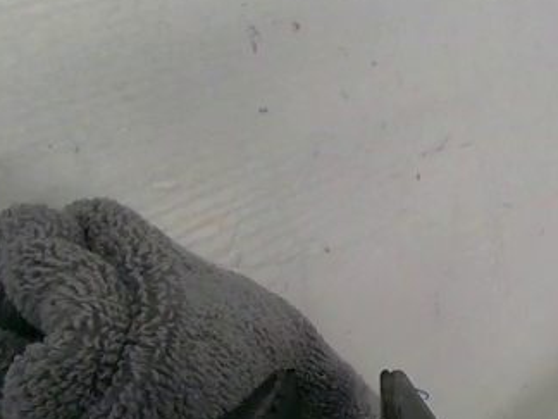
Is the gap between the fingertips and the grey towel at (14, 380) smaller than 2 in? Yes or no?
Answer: No.
